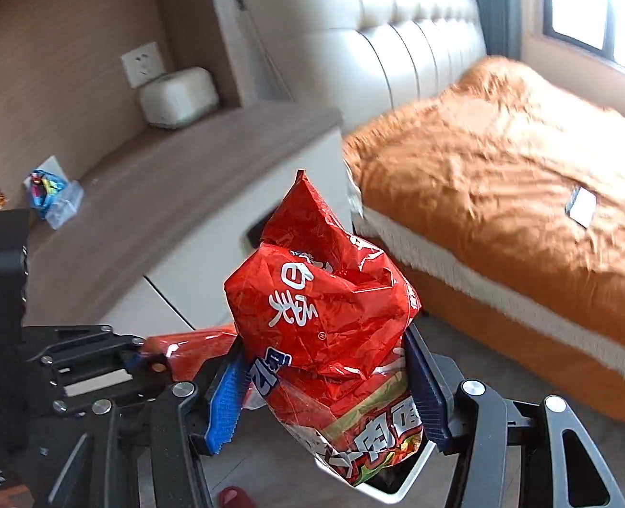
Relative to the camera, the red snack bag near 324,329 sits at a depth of 9.0cm.
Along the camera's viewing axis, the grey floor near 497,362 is 80.9cm out.
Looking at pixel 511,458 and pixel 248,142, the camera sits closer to pixel 248,142.
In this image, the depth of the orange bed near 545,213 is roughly 54.3cm.
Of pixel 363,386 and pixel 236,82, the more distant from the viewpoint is pixel 236,82.
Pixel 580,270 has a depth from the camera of 43.1cm.
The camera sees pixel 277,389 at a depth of 9.4cm.
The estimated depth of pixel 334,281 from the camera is 9.3cm.
